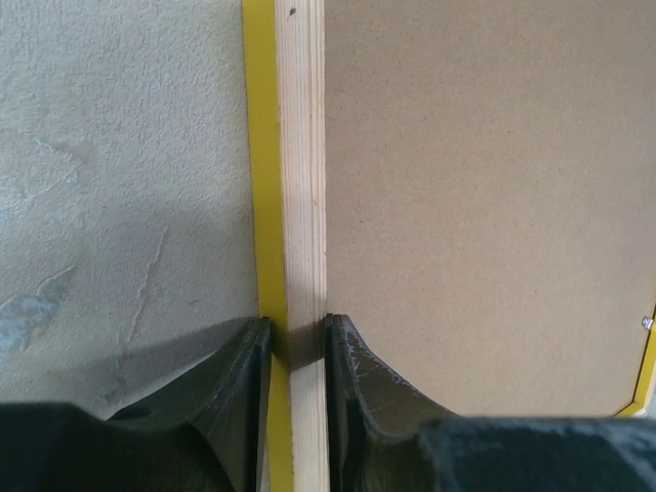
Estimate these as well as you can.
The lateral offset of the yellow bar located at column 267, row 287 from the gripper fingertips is 11 millimetres left.
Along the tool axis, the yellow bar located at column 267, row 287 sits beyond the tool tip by 9 millimetres.
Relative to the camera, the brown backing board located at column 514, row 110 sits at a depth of 190 millimetres.
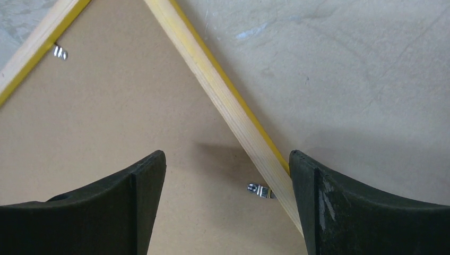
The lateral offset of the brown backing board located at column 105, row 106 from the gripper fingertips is 106 millimetres left.
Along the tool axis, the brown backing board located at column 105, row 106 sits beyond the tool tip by 60 millimetres.
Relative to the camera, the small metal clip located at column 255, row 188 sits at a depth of 168 millimetres.
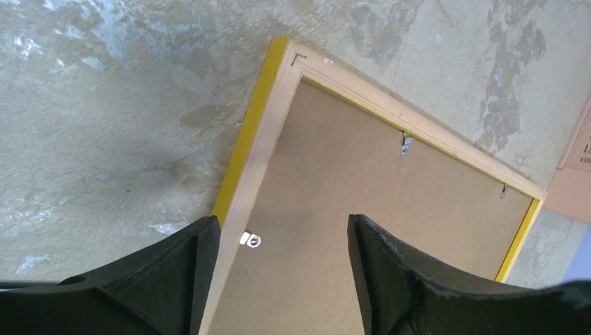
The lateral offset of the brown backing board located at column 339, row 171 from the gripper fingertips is 36 millimetres right.
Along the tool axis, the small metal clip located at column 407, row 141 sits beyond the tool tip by 95 millimetres.
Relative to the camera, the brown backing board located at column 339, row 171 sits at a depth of 215 millimetres.
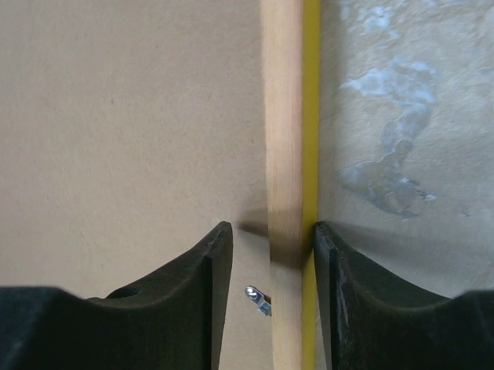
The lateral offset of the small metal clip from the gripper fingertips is 6 millimetres left.
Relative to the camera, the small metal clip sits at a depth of 167 millimetres.
